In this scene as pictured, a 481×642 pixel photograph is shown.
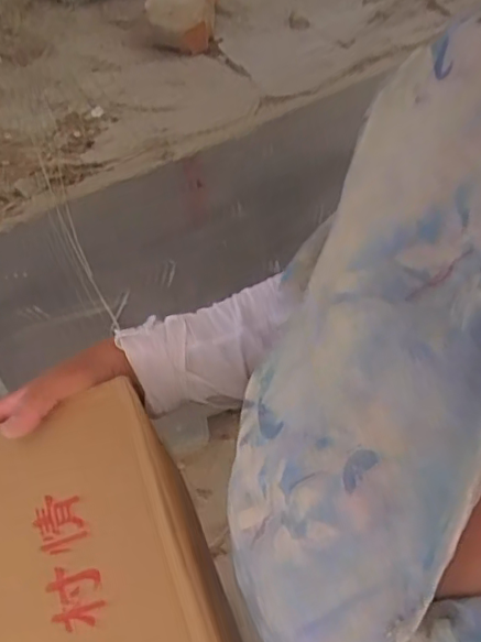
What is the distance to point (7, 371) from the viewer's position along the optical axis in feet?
3.413

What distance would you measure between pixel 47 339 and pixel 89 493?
64.6 centimetres

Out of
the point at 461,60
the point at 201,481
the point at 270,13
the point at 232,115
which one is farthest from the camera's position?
the point at 201,481

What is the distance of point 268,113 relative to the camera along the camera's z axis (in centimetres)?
96.9

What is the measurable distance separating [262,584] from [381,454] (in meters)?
0.104

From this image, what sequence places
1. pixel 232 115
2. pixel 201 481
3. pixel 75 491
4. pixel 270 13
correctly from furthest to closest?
pixel 201 481
pixel 270 13
pixel 232 115
pixel 75 491

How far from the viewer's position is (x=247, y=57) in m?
1.053

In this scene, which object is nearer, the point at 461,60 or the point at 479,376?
the point at 479,376

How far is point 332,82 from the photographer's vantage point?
1.002 metres

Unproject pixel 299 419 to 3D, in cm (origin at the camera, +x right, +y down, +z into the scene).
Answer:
(2.8, 4.8, 31.8)

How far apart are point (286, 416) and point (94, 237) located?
693mm

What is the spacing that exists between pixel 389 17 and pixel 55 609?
3.321ft

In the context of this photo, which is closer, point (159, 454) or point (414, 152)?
point (414, 152)

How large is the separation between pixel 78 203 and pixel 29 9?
1.465 feet

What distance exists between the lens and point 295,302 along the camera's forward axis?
1.341 feet

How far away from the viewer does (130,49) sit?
3.548 feet

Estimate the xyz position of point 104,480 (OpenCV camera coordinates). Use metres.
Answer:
(-0.095, 0.112, 0.439)

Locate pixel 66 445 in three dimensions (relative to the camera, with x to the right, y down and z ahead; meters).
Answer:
(-0.124, 0.089, 0.448)

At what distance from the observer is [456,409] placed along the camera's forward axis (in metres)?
0.239

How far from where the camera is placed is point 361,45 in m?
1.044

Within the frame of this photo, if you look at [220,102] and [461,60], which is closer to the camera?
[461,60]

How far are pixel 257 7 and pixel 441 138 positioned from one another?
0.926m

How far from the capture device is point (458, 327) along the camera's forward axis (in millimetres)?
242
